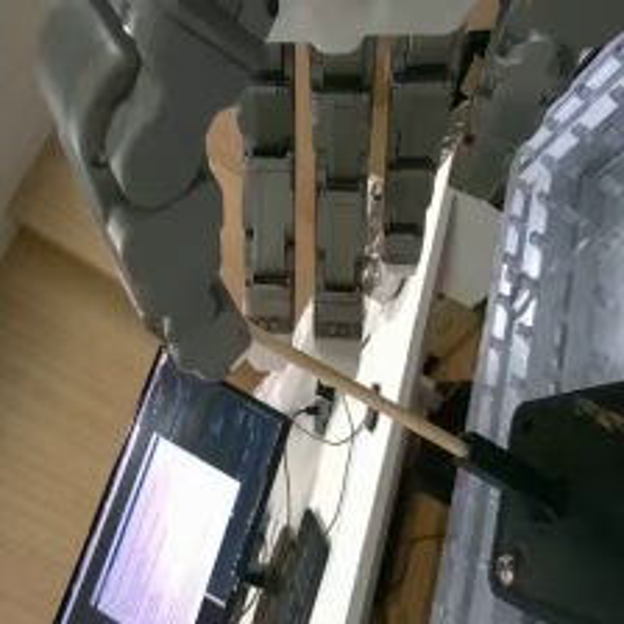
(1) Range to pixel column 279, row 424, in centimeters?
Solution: 83.7 centimeters
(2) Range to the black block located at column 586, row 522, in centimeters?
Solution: 14.2 centimeters
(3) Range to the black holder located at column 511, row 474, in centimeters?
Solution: 15.5 centimeters
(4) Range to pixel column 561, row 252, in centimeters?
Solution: 22.1 centimeters
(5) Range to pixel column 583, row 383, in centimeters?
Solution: 17.7 centimeters
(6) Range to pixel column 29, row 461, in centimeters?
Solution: 219.9 centimeters
